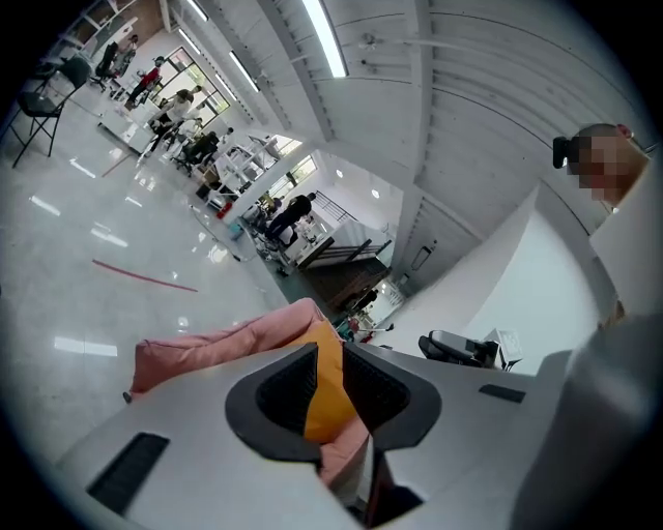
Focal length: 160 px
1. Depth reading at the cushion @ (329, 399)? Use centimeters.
44 centimetres
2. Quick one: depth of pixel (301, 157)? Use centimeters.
298 centimetres
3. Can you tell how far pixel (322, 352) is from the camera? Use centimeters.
55 centimetres
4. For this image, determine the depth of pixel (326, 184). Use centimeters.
470 centimetres
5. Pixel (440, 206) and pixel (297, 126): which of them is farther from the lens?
Pixel (297, 126)
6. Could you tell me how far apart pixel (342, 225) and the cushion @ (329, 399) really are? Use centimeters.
403 centimetres
